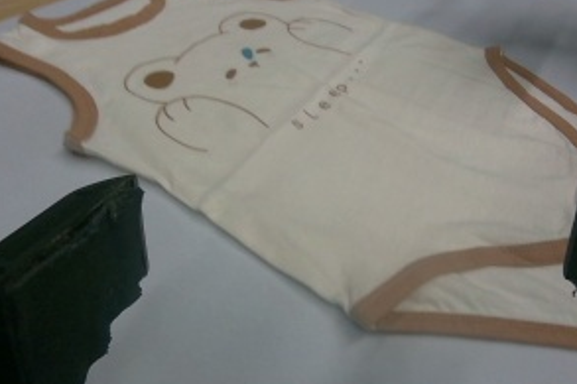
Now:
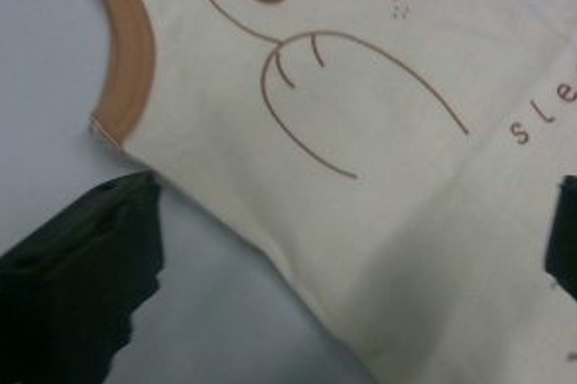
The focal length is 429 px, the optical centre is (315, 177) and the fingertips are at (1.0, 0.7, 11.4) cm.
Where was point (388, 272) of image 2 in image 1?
[224, 182]
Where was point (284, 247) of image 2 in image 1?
[168, 178]
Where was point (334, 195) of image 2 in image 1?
[195, 158]
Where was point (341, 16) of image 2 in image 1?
[200, 89]
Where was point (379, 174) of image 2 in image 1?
[219, 148]
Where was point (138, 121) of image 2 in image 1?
[90, 137]
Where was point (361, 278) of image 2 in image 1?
[208, 186]
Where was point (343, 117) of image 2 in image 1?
[200, 128]
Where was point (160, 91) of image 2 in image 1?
[101, 127]
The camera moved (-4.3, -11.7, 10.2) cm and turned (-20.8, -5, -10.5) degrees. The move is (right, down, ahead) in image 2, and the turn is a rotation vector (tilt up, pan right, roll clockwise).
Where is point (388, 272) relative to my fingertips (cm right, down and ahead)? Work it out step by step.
Match in image 1: (224, 182)
Lens distortion: small
Corrected for the turn = (224, 182) rotated by (20.8, 5, 10.5) degrees = (273, 7)
Parallax in y = 7 - 272 = -265 px
Pixels from centre = 7 - 177 = -170 px
Depth = (focal length * move down - pixels from centre * move ahead) / parallax = (429 * (-11.7) - (-170) * 10.2) / (-265) = (-5019.3 - (-1734)) / (-265) = -3285.3 / (-265) = 12.4 cm
Right of the camera = (x - centre x) * depth / focal length = (388 - 315) * 12.4 / 429 = 2.1 cm
Down from the camera = (y - centre y) * depth / focal length = (272 - 177) * 12.4 / 429 = 2.7 cm
Offset = (right, down, depth) - fingertips = (2.1, 2.7, 12.4) - (1.0, 0.7, 11.4) = (1.1, 2.0, 1.0) cm
If I closed now, would that point be between the fingertips? no
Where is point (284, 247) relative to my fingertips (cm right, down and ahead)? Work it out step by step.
Match in image 1: (168, 178)
Lens distortion: small
Corrected for the turn = (168, 178) rotated by (20.8, 5, 10.5) degrees = (216, -8)
Parallax in y = -8 - 247 = -255 px
Pixels from centre = -8 - 177 = -185 px
Depth = (focal length * move down - pixels from centre * move ahead) / parallax = (429 * (-11.7) - (-185) * 10.2) / (-255) = (-5019.3 - (-1887)) / (-255) = -3132.3 / (-255) = 12.3 cm
Right of the camera = (x - centre x) * depth / focal length = (284 - 315) * 12.3 / 429 = -0.9 cm
Down from the camera = (y - centre y) * depth / focal length = (247 - 177) * 12.3 / 429 = 2.0 cm
Offset = (right, down, depth) - fingertips = (-0.9, 2.0, 12.3) - (1.0, 0.7, 11.4) = (-1.9, 1.3, 0.9) cm
If I closed now, would that point be between the fingertips? maybe
